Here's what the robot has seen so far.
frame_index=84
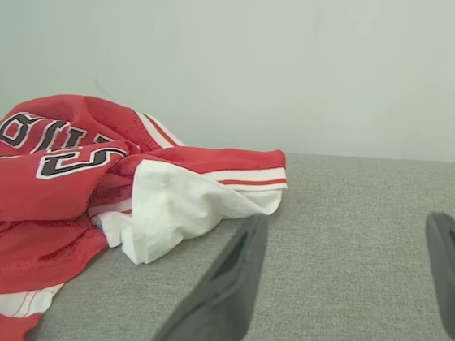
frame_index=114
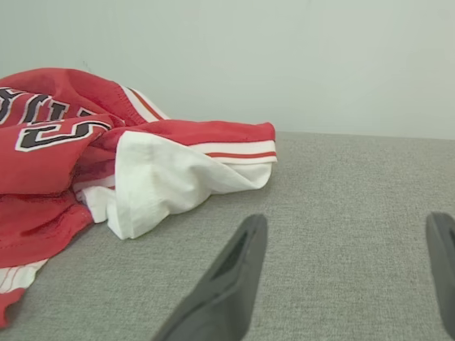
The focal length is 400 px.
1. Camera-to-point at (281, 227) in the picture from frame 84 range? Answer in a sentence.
The camera is separated from the point at (281, 227) in the picture from frame 84 by 32.2 centimetres.
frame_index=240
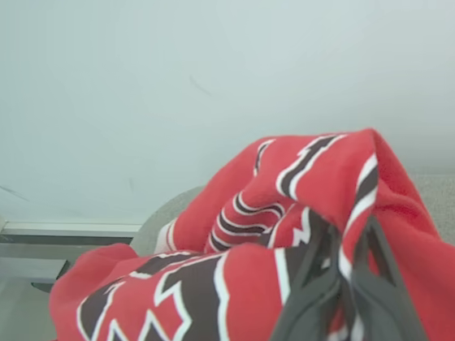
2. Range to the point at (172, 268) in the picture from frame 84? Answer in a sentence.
From the lens, the point at (172, 268) in the picture from frame 84 is about 29.4 centimetres away.
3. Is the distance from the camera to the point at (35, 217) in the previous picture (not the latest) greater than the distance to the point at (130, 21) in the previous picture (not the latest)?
No
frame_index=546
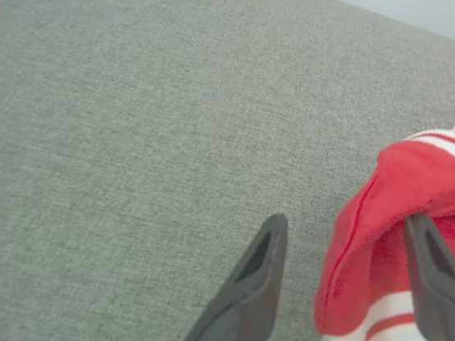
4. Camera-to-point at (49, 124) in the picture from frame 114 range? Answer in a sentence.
The point at (49, 124) in the picture from frame 114 lies at roughly 31.5 centimetres from the camera.
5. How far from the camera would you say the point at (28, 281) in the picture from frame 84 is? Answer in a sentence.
Relative to the camera, the point at (28, 281) in the picture from frame 84 sits at a depth of 28.6 centimetres.
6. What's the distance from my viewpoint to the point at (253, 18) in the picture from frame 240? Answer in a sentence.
Measured from the camera, the point at (253, 18) in the picture from frame 240 is 42.5 centimetres away.
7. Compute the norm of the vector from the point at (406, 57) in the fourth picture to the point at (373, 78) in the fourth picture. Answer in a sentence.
The point at (406, 57) in the fourth picture and the point at (373, 78) in the fourth picture sit about 4.9 centimetres from each other.
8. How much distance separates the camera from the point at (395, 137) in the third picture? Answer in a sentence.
The point at (395, 137) in the third picture appears at a camera distance of 46.7 centimetres.
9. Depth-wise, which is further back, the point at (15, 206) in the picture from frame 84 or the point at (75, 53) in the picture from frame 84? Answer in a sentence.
Seen from the camera, of the point at (15, 206) in the picture from frame 84 and the point at (75, 53) in the picture from frame 84 the further one is the point at (75, 53) in the picture from frame 84.
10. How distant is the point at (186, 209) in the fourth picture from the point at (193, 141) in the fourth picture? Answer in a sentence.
The point at (193, 141) in the fourth picture and the point at (186, 209) in the fourth picture sit about 4.0 centimetres from each other.
